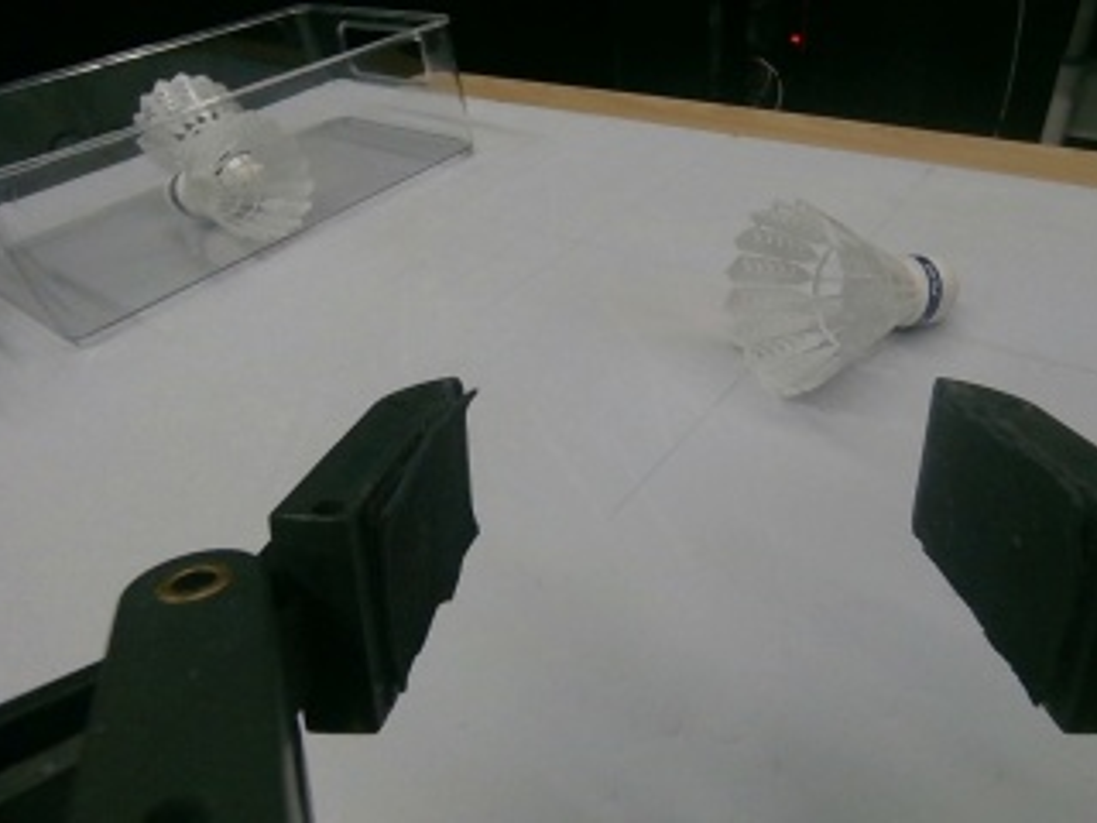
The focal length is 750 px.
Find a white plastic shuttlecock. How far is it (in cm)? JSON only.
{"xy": [827, 293], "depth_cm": 24.9}
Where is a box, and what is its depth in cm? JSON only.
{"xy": [121, 173], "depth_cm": 31.0}
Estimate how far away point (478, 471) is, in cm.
23.9
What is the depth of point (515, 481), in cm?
23.4
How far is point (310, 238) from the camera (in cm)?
38.9
